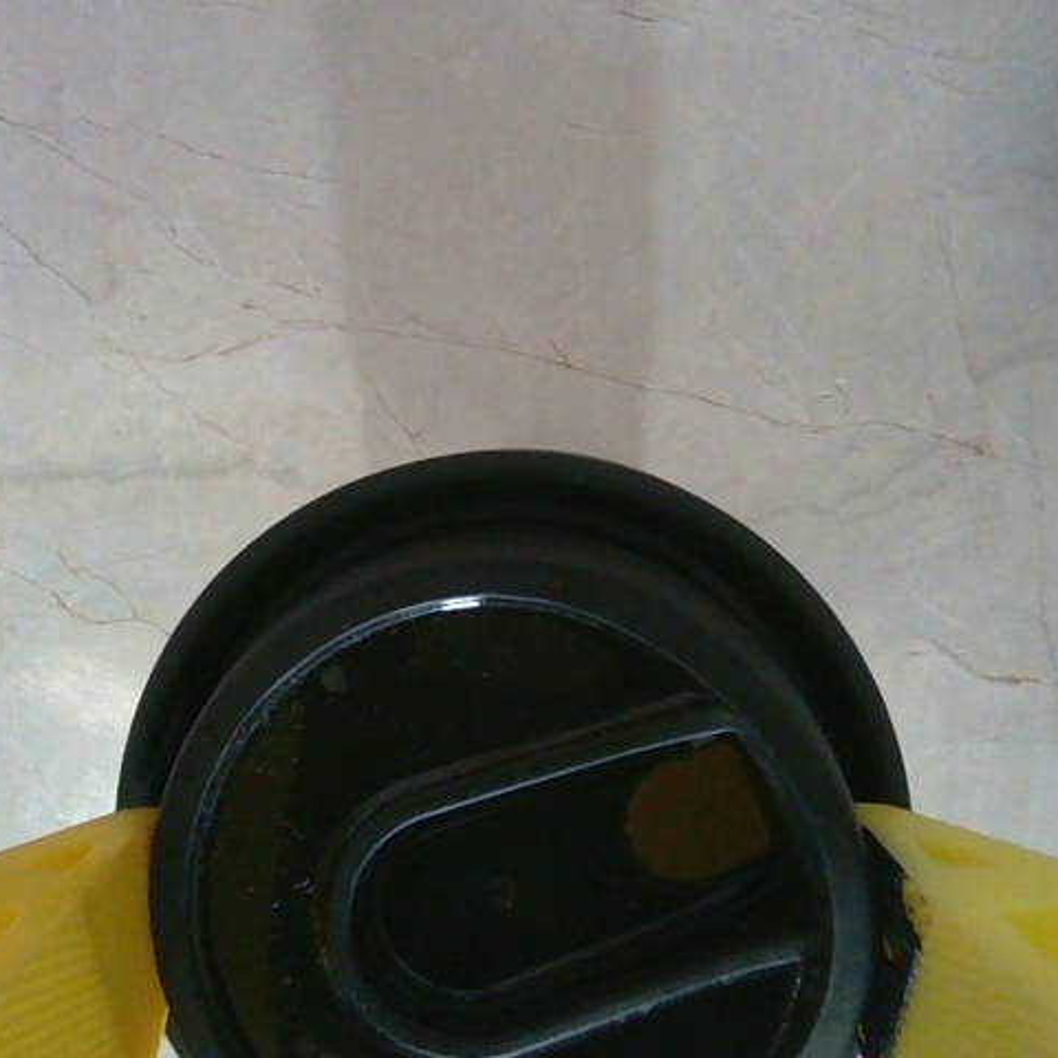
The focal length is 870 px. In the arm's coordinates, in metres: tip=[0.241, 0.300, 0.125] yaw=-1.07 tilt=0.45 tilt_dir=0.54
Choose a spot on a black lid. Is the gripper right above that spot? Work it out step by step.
Black lid: at (501, 818)
Going straight down, the gripper lands at: (503, 858)
Error right in the picture ≈ 0.000 m
Error up in the picture ≈ 0.007 m
Picture right, in the arm's axes = (cos(yaw), sin(yaw)) = (cos(-1.07), sin(-1.07)) = (0.480, -0.877)
Picture up, in the arm's axes = (-sin(yaw), cos(yaw)) = (0.877, 0.480)
Move = error right × picture right + error up × picture up = 0.000 × (0.480, -0.877) + 0.007 × (0.877, 0.480) = (0.006, 0.003) m
Target = tip + move = (0.241, 0.300) + (0.006, 0.003) = (0.247, 0.303) m
Distance to move = √(0.006² + 0.003²) = 0.007 m
Lined up (within 0.02 m)? 0.007 < 0.02, so yes
